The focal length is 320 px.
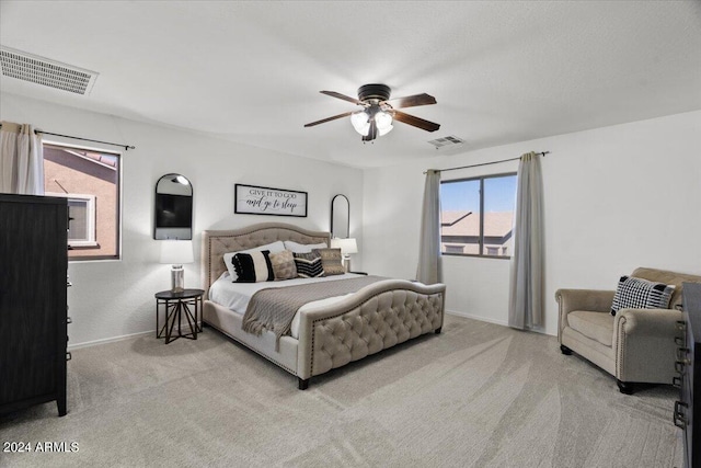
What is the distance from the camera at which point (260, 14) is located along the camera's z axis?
184 centimetres

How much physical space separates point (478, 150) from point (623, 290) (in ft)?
8.28

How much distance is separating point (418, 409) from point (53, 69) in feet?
12.2

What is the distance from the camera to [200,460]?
175 centimetres

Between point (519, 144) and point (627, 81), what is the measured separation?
69.6 inches

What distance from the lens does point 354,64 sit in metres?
2.33

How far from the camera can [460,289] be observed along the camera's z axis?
493 cm

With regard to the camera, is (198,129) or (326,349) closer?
(326,349)

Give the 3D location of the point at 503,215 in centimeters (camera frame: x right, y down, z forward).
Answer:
(218, -27, 462)

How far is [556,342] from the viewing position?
3.73m

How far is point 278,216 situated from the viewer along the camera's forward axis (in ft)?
16.3

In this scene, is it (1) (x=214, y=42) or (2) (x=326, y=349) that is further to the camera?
(2) (x=326, y=349)

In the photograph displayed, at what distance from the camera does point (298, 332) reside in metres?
2.62

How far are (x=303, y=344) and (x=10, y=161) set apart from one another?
3.03 m

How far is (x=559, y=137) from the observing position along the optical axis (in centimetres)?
397

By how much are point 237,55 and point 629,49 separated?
2.61 m

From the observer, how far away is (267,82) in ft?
8.74

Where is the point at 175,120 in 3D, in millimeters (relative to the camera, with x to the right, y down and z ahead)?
(-1949, -1271, 3617)

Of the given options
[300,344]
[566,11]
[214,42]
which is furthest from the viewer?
[300,344]

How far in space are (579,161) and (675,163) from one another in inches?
31.8

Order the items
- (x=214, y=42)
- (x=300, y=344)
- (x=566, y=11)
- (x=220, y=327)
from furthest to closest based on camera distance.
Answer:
(x=220, y=327) → (x=300, y=344) → (x=214, y=42) → (x=566, y=11)

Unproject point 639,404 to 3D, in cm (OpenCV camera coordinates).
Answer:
(211, 125, 238)

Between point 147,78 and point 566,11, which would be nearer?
point 566,11
